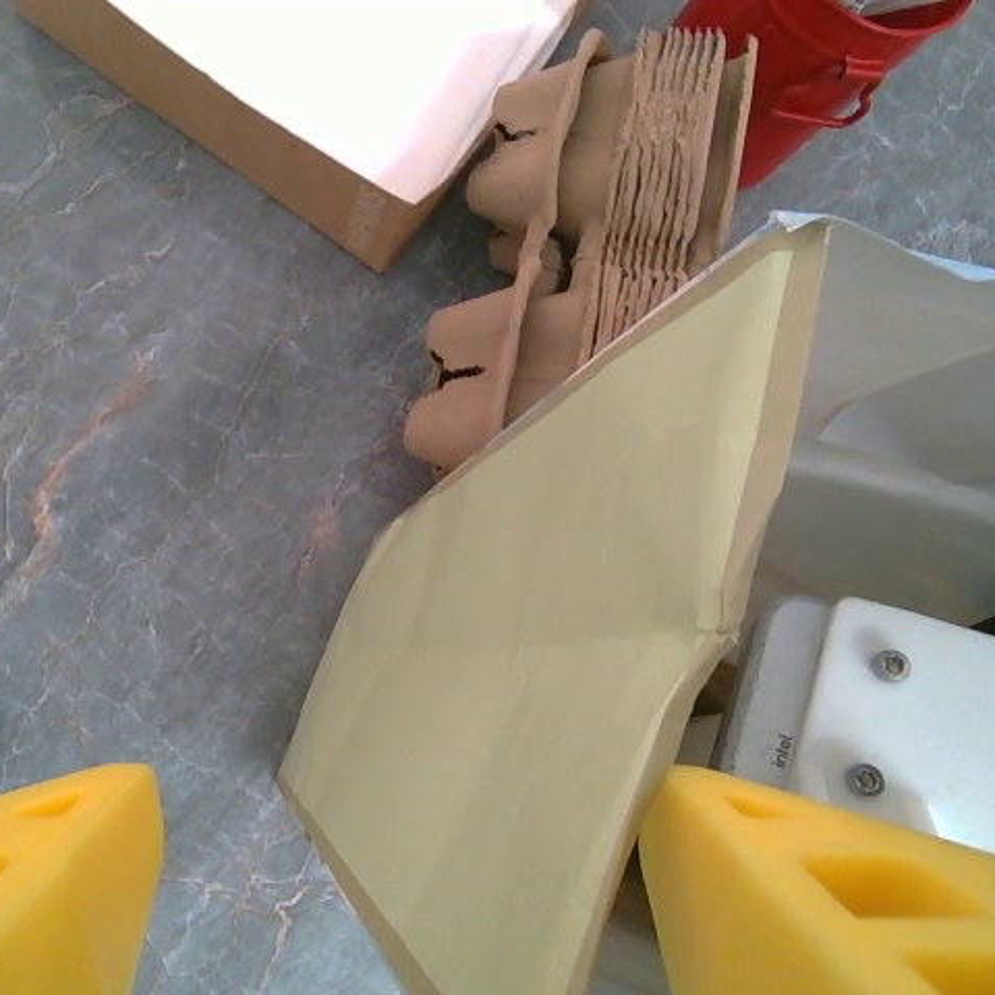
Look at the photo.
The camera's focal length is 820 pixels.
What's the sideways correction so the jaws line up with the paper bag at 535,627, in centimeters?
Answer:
2.2 centimeters to the right, more or less.
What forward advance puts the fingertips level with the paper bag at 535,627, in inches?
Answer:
1.6 inches along the approach axis.
